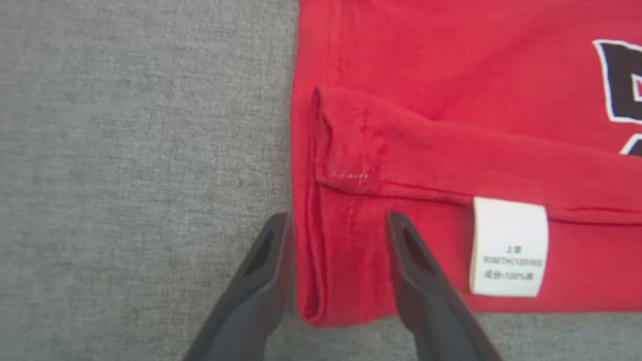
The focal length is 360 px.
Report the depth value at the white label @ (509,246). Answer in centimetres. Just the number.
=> 11.7
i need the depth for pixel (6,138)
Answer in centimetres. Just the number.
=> 12.2
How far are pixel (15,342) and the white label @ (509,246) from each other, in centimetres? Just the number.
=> 15.5
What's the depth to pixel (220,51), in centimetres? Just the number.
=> 14.0
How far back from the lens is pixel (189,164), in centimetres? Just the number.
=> 12.5
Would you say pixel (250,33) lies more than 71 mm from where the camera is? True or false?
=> True.
